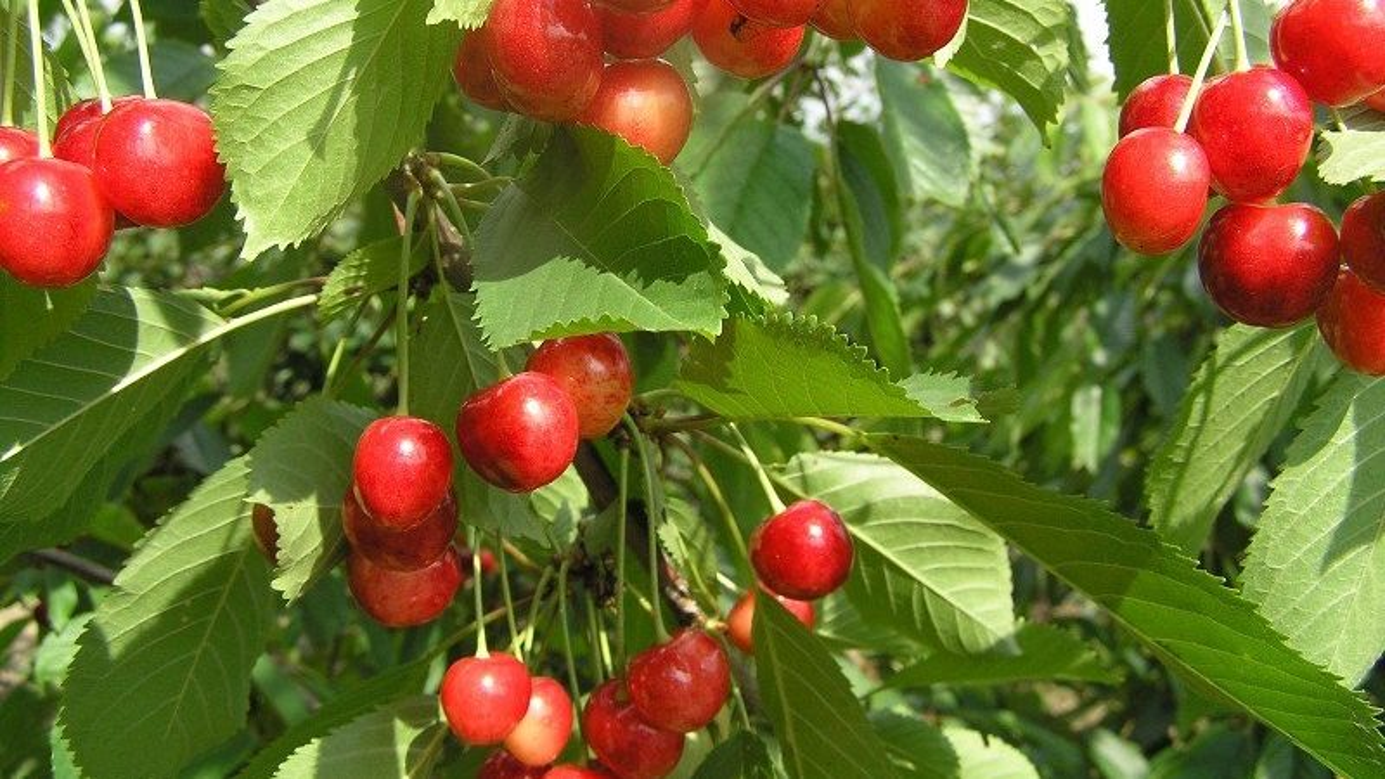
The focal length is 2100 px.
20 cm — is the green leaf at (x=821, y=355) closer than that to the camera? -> no
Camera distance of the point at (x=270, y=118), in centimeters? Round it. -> I'd estimate 32 cm.
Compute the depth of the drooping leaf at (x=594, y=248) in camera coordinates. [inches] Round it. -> Its depth is about 13 in.
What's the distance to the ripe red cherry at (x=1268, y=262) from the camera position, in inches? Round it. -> Close to 13 in.
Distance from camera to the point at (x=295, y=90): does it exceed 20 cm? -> yes
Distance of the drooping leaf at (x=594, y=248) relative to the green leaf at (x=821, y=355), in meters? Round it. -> Looks like 0.04 m.
